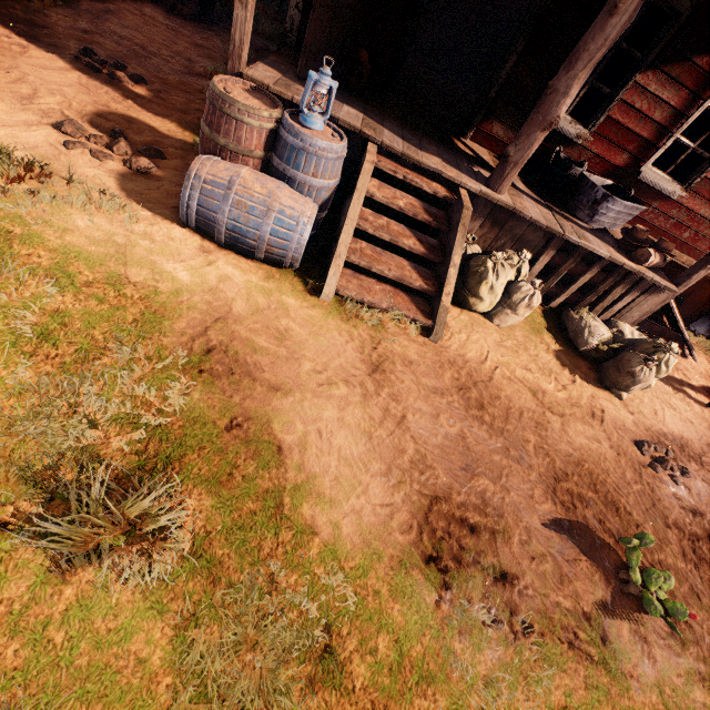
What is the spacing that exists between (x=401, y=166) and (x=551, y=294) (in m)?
2.92

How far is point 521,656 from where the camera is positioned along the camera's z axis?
7.14 feet

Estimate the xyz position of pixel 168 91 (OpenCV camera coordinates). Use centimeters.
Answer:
(-238, -336, 452)

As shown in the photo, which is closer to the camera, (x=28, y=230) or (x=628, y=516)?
(x=28, y=230)

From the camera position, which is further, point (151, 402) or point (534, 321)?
point (534, 321)

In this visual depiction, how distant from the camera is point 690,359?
639 cm

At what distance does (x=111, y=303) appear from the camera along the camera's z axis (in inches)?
90.5

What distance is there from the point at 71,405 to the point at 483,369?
3360 mm

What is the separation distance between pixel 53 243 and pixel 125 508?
1.84m

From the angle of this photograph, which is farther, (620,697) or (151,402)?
(620,697)

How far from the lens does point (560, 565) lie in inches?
104

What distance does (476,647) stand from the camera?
2.08m

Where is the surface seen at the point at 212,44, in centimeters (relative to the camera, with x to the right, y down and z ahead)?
(-255, -555, 636)

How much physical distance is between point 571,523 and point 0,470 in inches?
148

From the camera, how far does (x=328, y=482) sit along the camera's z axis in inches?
89.4

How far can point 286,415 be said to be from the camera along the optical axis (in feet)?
7.80

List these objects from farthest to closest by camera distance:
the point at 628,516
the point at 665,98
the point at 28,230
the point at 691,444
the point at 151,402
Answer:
the point at 665,98, the point at 691,444, the point at 628,516, the point at 28,230, the point at 151,402

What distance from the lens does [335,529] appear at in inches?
83.8

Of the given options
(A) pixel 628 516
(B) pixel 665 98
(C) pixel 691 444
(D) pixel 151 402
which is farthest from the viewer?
(B) pixel 665 98

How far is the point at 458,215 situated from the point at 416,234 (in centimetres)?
48

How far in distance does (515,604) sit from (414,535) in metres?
0.81

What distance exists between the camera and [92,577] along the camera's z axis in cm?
164

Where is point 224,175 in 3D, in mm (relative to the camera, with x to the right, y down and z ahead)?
(-1033, -1420, 2814)
